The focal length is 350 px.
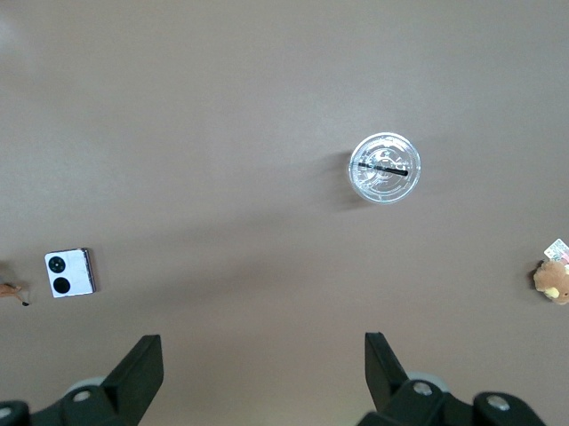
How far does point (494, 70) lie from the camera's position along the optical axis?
1.903ft

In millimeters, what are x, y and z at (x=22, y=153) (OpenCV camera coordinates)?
(-483, -111, 623)

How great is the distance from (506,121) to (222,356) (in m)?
0.677

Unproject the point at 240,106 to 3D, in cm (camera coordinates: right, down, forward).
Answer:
(-8.1, -18.8, 60.1)

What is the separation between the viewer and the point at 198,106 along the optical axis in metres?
0.602

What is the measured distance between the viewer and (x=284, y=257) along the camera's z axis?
63.8 centimetres

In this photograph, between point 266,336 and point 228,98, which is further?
point 266,336

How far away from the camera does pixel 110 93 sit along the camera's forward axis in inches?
23.73

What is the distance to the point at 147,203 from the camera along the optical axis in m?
0.630

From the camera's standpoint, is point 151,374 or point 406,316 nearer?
point 151,374

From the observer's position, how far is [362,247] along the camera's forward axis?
0.631m

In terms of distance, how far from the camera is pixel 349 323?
0.653 meters

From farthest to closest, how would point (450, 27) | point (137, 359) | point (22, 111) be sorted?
point (22, 111) > point (450, 27) > point (137, 359)

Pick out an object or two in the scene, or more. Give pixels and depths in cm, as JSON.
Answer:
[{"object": "lion", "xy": [11, 289], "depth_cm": 64.8}, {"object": "phone", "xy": [69, 272], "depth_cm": 63.4}]

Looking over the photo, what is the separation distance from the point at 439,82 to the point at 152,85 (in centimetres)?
49.7

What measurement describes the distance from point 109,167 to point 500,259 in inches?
28.96

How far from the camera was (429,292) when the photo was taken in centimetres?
64.1

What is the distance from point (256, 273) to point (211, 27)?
44.1cm
